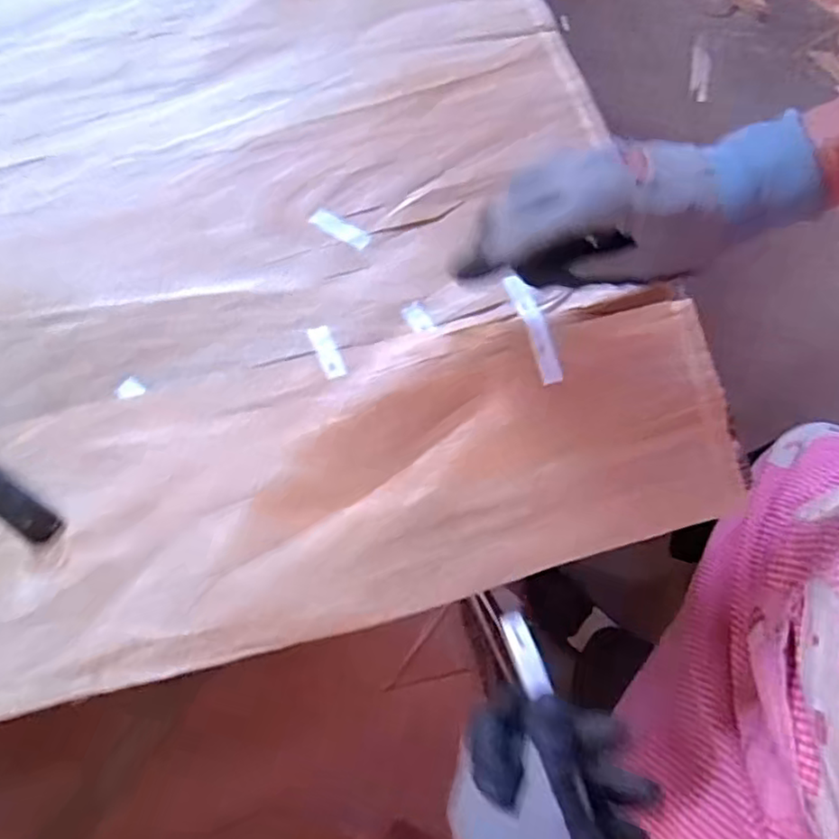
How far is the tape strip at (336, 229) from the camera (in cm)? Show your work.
Edge pixels: (312, 213), (368, 245)
True size ≈ 4.6 cm
Size in pixels = sqrt((368 - 312)^2 + (245 - 213)^2) = 64 px
Focal length ≈ 630 px
Depth = focal length * true size / size in pixels = 630 * 4.6 / 64 = 45.3 cm
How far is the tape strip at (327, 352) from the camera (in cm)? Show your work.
Edge pixels: (316, 327), (338, 378)
True size ≈ 3.8 cm
Size in pixels = sqrt((338 - 316)^2 + (378 - 327)^2) = 56 px
Depth = focal length * true size / size in pixels = 630 * 3.8 / 56 = 42.8 cm
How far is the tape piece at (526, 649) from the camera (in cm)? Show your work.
Edge pixels: (508, 612), (541, 698)
True size ≈ 5.3 cm
Size in pixels = sqrt((541 - 508)^2 + (698 - 612)^2) = 92 px
Depth = focal length * true size / size in pixels = 630 * 5.3 / 92 = 36.3 cm
